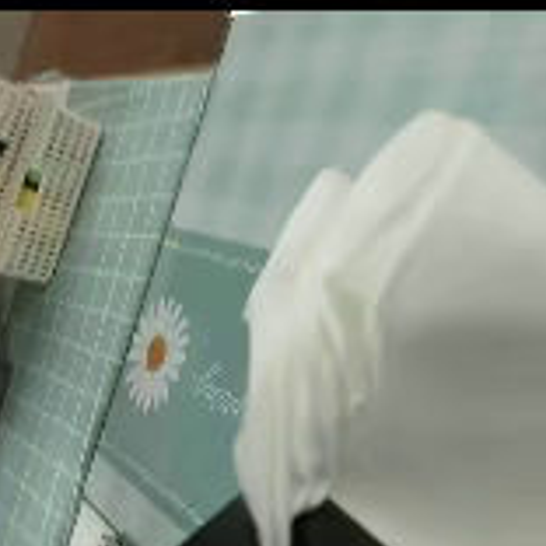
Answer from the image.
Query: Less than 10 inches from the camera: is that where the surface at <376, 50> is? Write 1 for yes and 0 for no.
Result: 0
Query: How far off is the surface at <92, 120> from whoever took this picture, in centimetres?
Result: That's 112.1 centimetres.
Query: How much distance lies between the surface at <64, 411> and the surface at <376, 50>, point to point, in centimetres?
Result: It comes to 57.3 centimetres.
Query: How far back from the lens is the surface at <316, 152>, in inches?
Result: Depth: 27.3 inches.
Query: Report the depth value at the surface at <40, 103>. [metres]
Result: 1.029 metres from the camera.
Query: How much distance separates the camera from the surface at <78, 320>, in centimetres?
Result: That's 100.2 centimetres.
